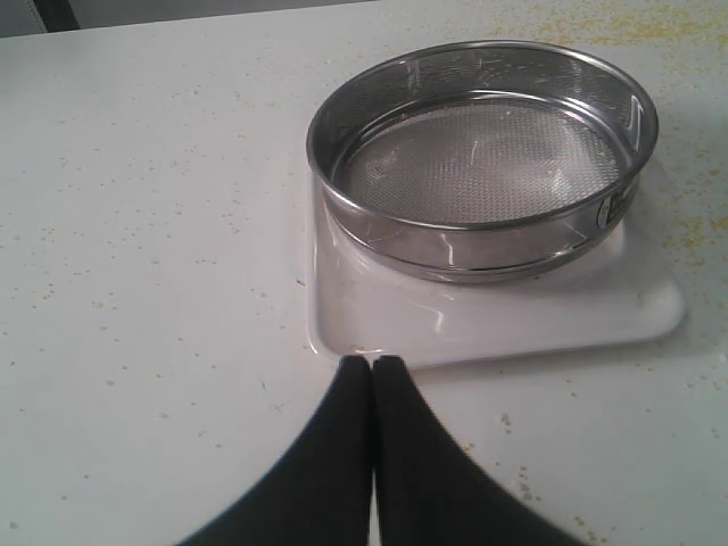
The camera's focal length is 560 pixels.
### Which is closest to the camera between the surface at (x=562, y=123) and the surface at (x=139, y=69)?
The surface at (x=562, y=123), by the look of it.

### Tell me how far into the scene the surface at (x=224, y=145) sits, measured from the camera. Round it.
Around 45 centimetres.

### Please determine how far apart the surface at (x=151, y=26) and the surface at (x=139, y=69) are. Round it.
Approximately 11 centimetres.

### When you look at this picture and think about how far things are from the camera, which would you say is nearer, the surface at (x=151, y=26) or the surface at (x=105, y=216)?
It looks like the surface at (x=105, y=216) is nearer.

